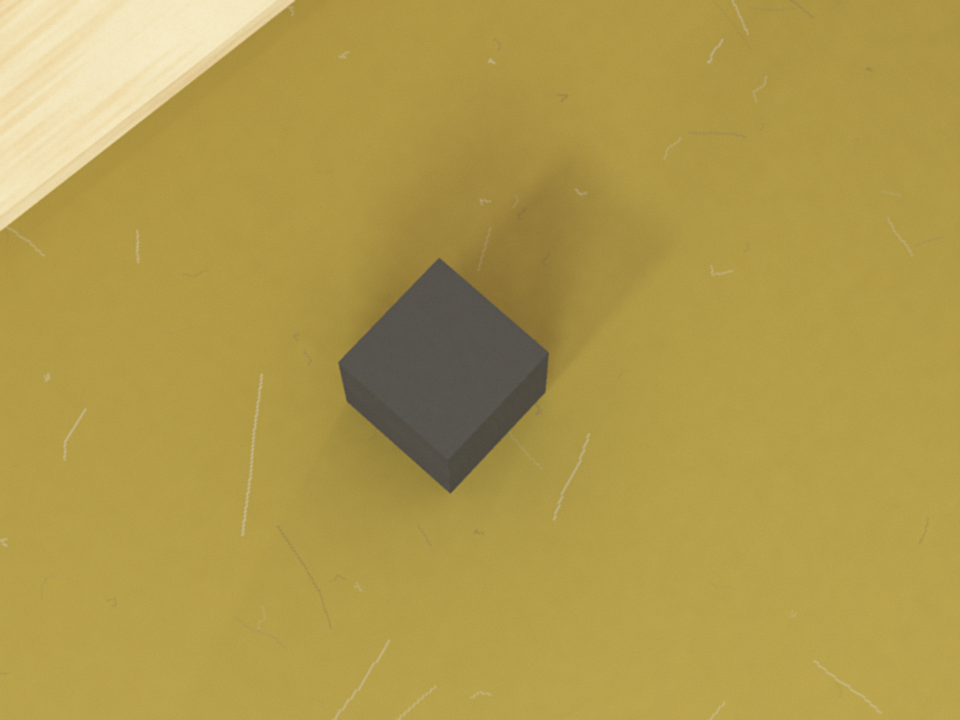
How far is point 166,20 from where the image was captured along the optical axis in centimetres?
47.4

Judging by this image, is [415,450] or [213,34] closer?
[415,450]

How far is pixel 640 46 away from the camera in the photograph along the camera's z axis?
478 mm

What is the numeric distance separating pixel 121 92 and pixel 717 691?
16.3 centimetres

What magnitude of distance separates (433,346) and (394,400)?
0.040ft

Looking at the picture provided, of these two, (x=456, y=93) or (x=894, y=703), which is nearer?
(x=894, y=703)

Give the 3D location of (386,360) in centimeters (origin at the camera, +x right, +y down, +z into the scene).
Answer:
(-1.7, 0.0, 43.2)

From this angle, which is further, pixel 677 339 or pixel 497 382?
pixel 677 339

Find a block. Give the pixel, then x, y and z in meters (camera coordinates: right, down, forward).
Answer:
[444,375], at (-0.006, 0.003, 0.431)

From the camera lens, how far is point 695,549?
450mm

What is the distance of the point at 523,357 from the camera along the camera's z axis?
0.43m

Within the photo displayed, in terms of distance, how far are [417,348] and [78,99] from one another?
0.09m

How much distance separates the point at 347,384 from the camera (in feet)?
1.45

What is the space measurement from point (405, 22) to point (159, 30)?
4.9 centimetres

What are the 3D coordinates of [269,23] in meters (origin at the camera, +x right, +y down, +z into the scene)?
(-0.042, -0.067, 0.480)

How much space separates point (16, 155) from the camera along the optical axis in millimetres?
466

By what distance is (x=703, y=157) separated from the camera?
472mm

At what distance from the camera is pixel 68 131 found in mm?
467
